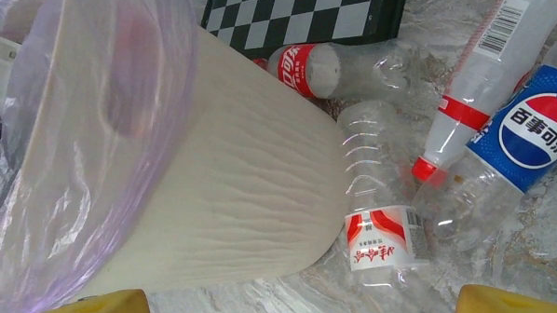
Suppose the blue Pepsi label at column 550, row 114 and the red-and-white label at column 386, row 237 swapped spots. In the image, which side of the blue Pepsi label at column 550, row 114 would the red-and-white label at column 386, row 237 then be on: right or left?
Right.
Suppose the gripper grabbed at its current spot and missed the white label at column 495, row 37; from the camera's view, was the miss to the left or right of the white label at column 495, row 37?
Left.
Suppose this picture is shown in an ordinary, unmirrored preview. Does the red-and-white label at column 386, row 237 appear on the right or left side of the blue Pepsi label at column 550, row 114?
Left.
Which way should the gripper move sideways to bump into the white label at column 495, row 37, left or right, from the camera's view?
Right.
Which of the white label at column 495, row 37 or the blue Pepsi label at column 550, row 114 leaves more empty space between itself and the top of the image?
The blue Pepsi label.
